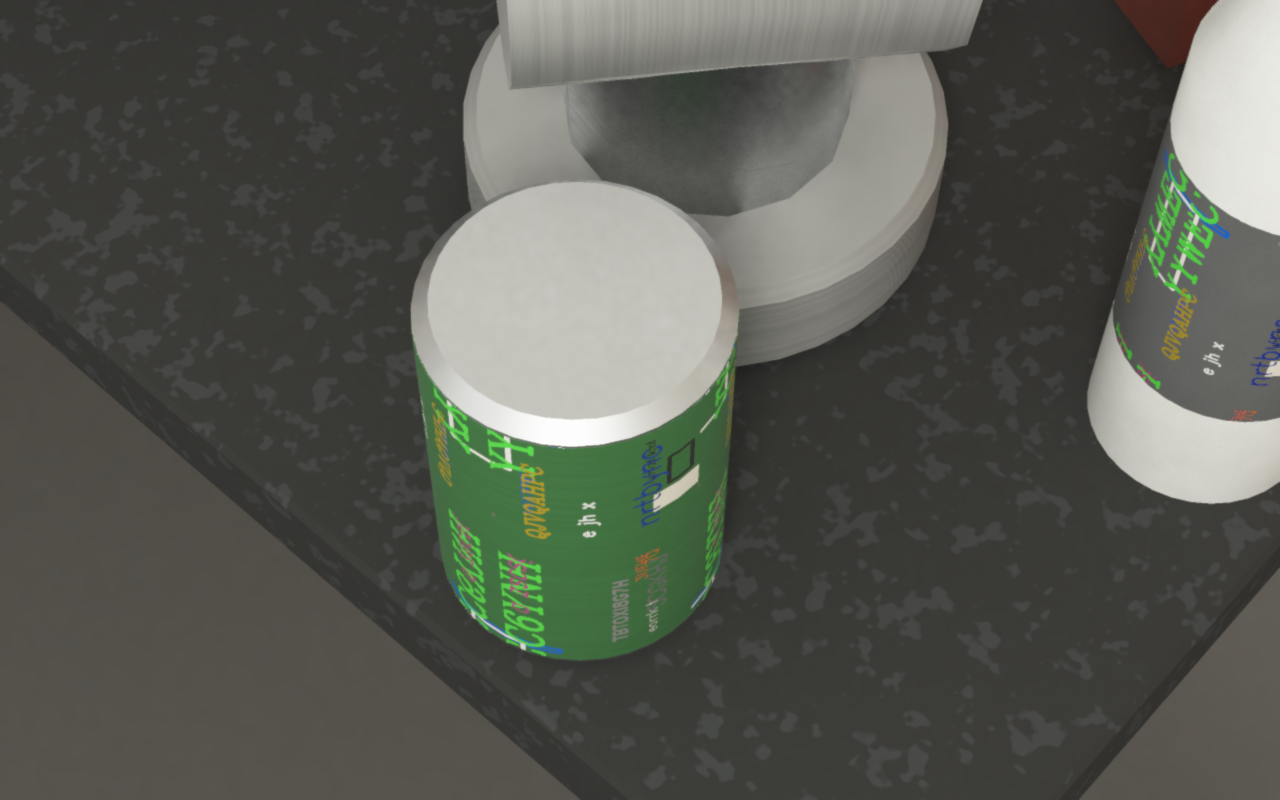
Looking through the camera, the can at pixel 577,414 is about 495mm away.
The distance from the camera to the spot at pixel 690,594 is 577mm.
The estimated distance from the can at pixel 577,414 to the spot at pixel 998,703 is 153mm.
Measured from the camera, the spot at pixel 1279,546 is 607mm away.
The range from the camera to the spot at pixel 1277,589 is 1583mm.
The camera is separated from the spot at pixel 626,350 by 504mm.
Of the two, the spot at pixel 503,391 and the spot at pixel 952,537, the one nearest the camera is the spot at pixel 503,391.
